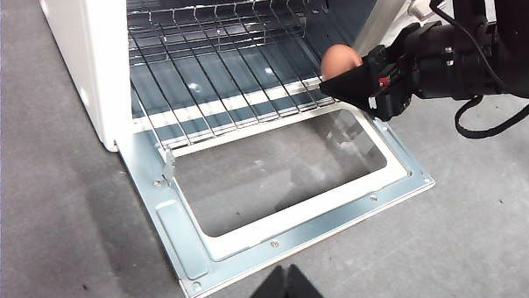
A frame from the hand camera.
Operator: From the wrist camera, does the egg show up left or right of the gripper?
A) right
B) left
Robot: A) right
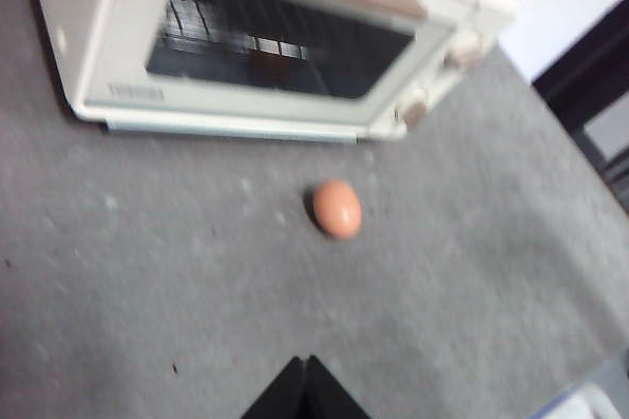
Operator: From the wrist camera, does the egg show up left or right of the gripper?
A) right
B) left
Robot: A) right
